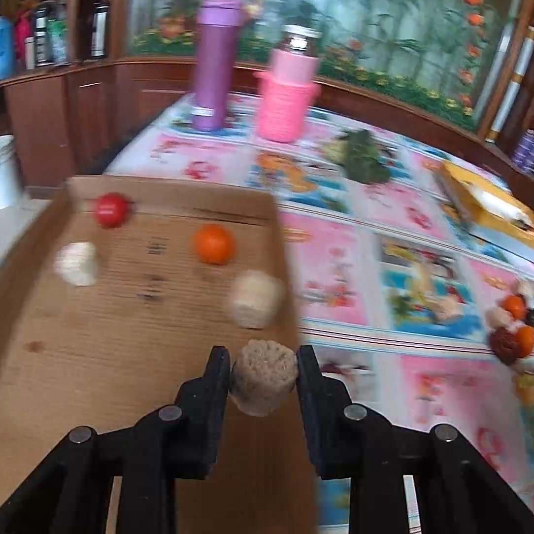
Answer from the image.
Any idea how wide the small orange fruit seen at (213, 242) is? No need to be exact. Tell me briefly.
Approximately 3 cm.
How far is the red tomato seen at (112, 209) from where the picture was taken? No need to be exact. Tell me briefly.
Depth: 24 cm.
From where the camera stands, is the cardboard tray seen at (49, 357) or the small orange fruit seen at (213, 242) closer? Tell me briefly.
Closer: the cardboard tray
